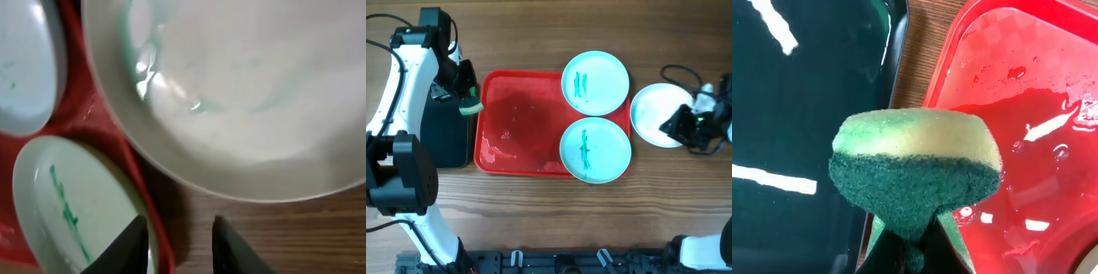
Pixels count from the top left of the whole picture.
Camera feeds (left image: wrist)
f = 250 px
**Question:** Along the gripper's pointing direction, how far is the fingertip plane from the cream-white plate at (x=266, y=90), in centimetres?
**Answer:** It's 6.0 centimetres.

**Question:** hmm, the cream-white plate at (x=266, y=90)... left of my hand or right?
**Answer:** Right, judging by the image.

